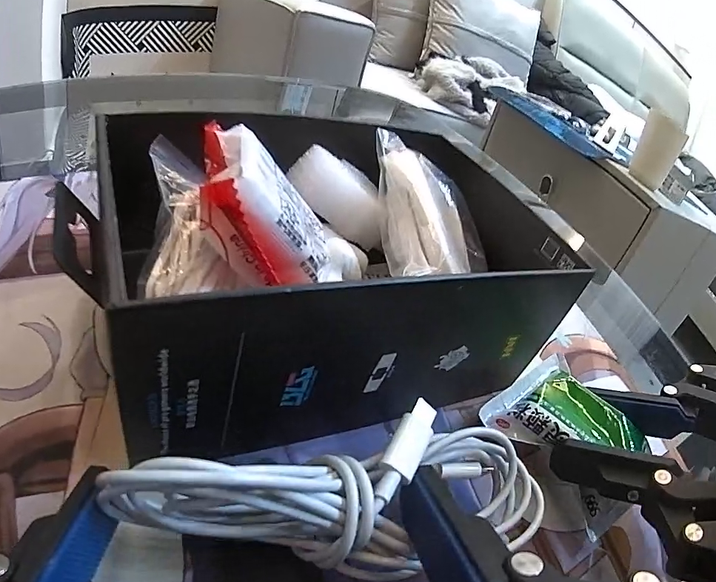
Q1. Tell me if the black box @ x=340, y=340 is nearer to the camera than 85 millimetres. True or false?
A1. false

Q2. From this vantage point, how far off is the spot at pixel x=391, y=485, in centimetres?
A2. 10.5

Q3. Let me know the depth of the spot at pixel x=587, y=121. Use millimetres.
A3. 1484

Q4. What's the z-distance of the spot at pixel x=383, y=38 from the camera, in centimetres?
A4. 136.2

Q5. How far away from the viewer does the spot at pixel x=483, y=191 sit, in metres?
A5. 0.221

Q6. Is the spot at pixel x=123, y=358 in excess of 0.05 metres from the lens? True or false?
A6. true

